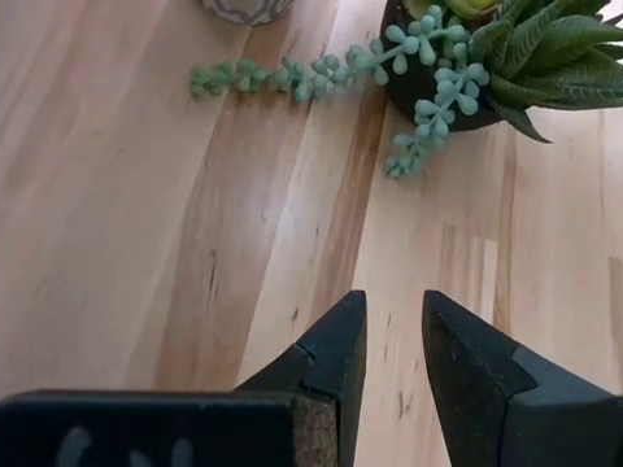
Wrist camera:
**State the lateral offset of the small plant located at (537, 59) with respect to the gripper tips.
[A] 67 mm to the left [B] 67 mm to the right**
B

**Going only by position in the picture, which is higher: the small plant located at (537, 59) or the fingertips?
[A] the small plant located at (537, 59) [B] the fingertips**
A

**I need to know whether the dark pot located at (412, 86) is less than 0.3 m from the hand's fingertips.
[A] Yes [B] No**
A

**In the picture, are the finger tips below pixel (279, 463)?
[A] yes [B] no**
B

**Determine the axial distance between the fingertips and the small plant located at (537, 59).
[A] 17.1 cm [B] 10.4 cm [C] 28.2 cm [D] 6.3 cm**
B

